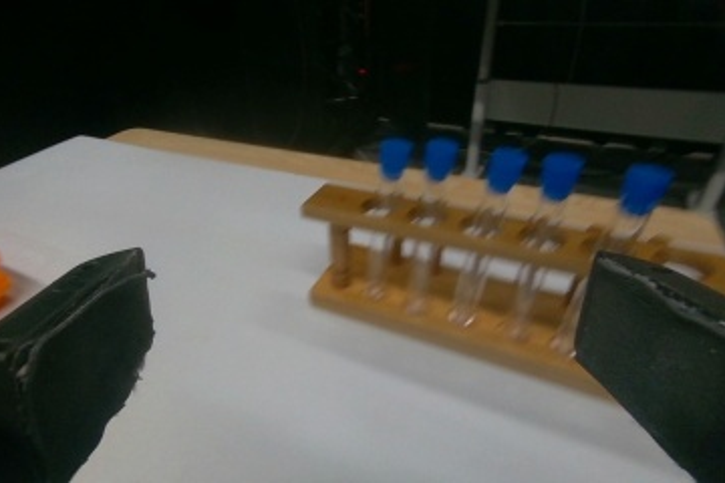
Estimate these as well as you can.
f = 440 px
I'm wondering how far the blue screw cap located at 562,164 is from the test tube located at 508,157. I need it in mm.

24

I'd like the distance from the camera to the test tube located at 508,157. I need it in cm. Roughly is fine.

22

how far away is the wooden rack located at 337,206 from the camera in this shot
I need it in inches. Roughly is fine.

11

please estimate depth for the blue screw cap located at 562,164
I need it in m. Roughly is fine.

0.21

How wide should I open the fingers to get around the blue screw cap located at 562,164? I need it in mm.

15

